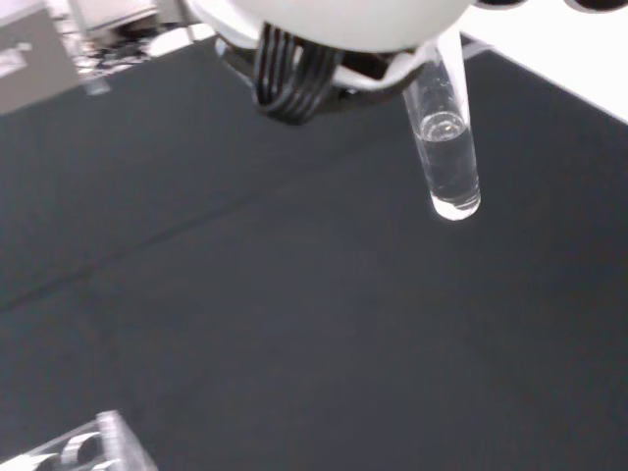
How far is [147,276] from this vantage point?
50.6 centimetres

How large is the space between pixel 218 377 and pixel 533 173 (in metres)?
0.334

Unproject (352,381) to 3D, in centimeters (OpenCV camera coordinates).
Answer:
(2.5, 10.0, 41.4)

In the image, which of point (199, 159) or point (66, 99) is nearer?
point (199, 159)

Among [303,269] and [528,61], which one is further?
[528,61]

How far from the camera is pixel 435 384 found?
40.6 centimetres

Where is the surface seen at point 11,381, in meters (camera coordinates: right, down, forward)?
(-0.225, 0.107, 0.446)

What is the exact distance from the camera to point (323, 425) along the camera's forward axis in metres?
0.394

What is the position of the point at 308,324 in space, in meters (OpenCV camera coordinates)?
(-0.006, 0.067, 0.452)

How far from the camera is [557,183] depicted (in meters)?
0.537

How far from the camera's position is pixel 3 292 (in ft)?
1.680

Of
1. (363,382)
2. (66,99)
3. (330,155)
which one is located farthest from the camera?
(66,99)

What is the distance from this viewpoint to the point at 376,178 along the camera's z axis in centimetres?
56.9

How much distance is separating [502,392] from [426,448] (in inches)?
2.59

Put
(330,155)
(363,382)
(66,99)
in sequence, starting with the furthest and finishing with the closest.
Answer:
(66,99) → (330,155) → (363,382)

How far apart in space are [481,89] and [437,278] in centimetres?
27.4

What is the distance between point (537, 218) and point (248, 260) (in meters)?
0.247

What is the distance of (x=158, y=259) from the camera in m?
0.519

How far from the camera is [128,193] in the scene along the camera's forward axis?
590 mm

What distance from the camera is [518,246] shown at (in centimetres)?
48.7

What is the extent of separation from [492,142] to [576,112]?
0.103m

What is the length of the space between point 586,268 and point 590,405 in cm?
12.0

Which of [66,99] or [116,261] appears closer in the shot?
[116,261]
